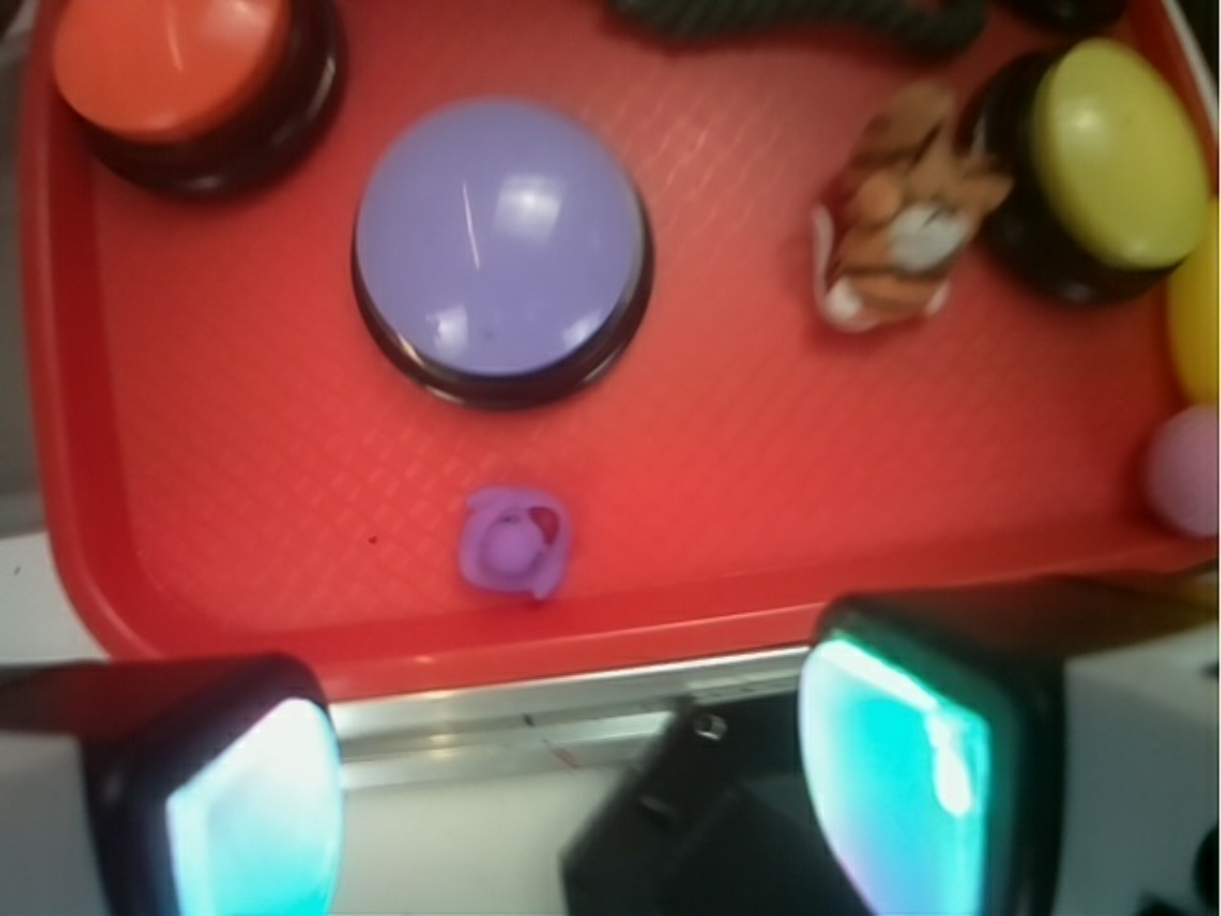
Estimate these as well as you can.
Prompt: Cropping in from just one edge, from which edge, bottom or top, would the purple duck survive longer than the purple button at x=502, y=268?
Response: Top.

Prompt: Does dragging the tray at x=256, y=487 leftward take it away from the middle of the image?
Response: Yes.

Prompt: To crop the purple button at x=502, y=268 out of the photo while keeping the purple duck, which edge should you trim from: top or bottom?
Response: Top.

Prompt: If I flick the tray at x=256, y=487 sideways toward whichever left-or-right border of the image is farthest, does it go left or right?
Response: Right.

